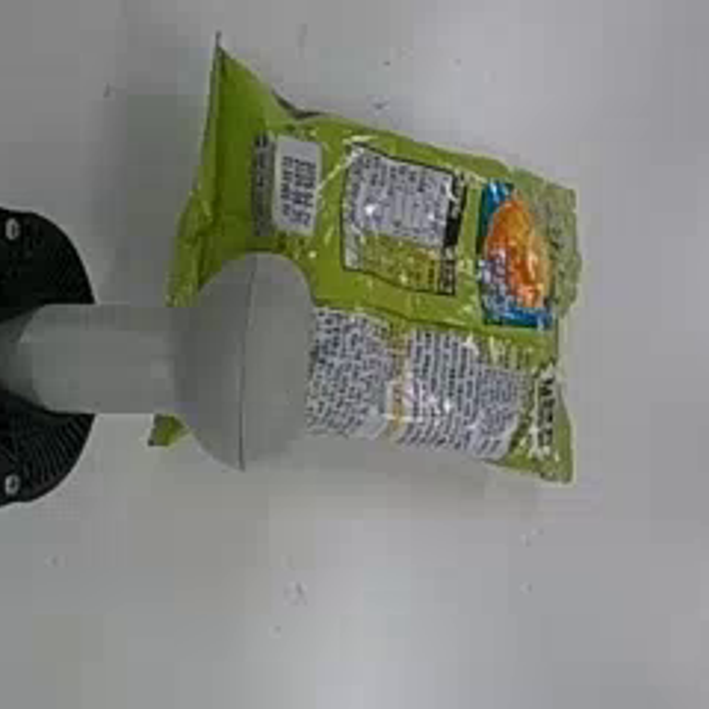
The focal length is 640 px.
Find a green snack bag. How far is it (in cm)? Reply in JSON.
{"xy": [426, 234], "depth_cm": 28.8}
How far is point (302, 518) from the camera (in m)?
0.32
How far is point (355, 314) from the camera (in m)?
0.26
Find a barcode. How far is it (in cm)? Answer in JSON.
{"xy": [296, 199], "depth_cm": 25.9}
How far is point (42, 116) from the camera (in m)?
0.27
